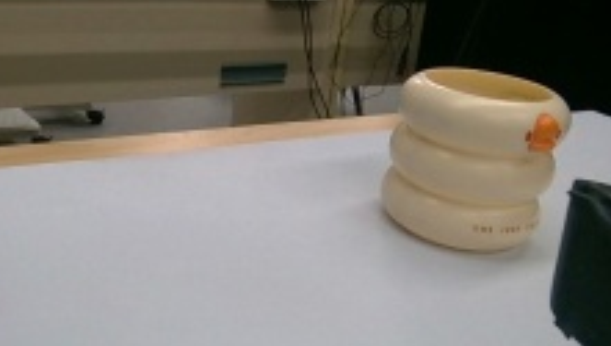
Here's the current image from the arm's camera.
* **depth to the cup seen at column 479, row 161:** 38.1 cm.
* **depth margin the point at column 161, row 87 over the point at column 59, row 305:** 130.9 cm.
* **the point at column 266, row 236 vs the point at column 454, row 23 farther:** The point at column 454, row 23.
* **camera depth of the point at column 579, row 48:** 139.3 cm.
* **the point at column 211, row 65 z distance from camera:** 164.6 cm.
